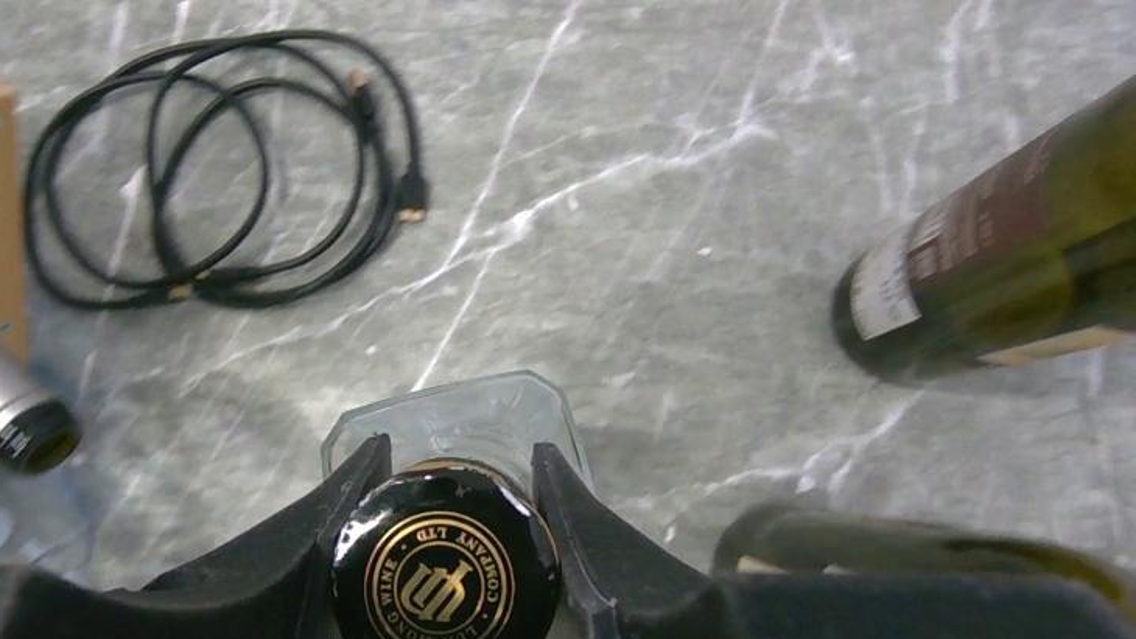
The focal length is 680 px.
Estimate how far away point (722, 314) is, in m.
0.365
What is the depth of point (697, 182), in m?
0.376
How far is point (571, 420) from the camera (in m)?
0.360
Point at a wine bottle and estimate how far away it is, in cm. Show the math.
Pixel: (996, 286)
Edges: (969, 183), (1077, 348)
Size in the image = √((1077 - 969)² + (348 - 183)²) = 197 px
Physical size ≈ 6.7 cm
Distance from the camera = focal length × physical size / size in the image = 680 × 6.7 / 197 = 23.1 cm
